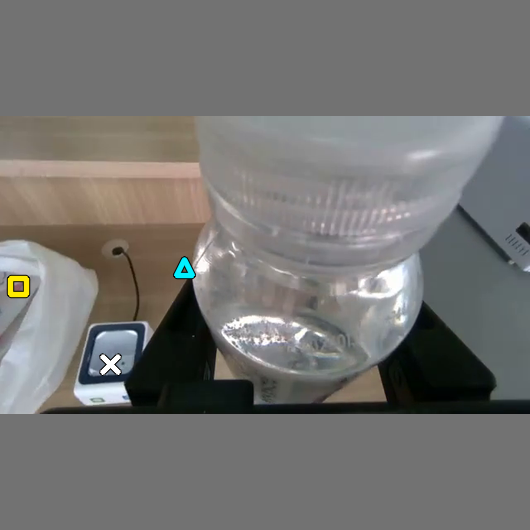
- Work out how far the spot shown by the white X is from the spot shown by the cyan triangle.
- ~0.241 m
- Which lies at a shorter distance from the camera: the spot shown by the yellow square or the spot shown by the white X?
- The spot shown by the white X
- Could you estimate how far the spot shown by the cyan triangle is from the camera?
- ~0.588 m
